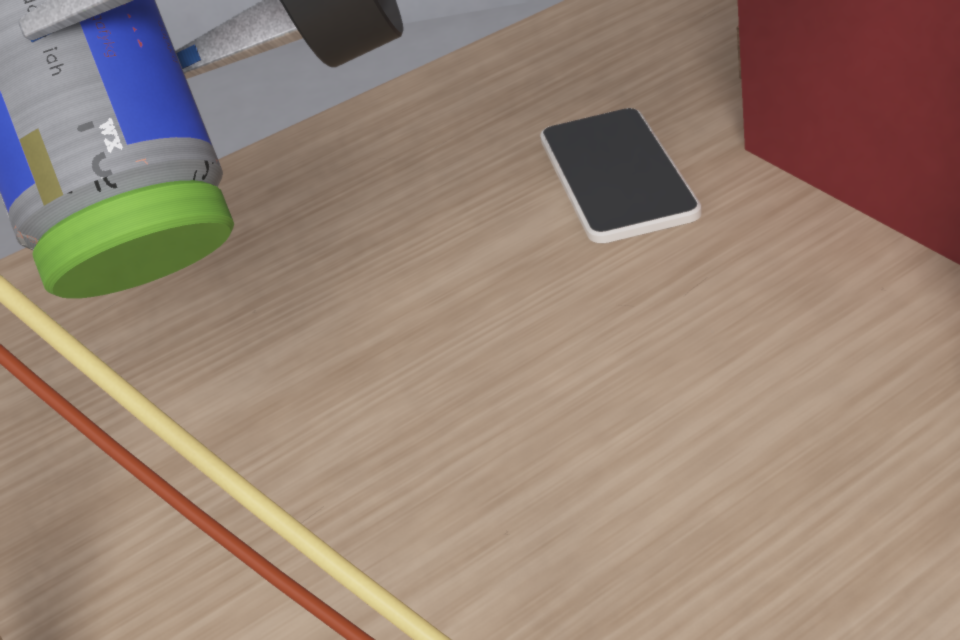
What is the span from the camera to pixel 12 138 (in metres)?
0.414

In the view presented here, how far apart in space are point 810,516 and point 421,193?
0.370 m

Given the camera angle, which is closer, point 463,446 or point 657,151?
point 463,446

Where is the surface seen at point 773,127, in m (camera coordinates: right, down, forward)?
(0.176, -0.115, 0.797)

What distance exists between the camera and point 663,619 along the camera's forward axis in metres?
0.546

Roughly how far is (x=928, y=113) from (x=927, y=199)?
5.1 centimetres

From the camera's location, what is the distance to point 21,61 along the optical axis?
412 millimetres

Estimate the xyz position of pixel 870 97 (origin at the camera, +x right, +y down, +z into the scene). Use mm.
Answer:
(208, -119, 709)

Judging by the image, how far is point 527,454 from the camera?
639mm

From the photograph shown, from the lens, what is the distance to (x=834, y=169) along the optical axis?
2.501 feet

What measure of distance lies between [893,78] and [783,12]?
8.5 cm

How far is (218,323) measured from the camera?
772 millimetres

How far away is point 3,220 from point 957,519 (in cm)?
229.9

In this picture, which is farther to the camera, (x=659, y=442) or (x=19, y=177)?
(x=659, y=442)

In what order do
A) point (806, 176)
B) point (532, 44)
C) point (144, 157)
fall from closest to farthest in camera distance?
point (144, 157) → point (806, 176) → point (532, 44)

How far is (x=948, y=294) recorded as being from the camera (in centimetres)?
68.6

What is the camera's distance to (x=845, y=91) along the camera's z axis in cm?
72.5
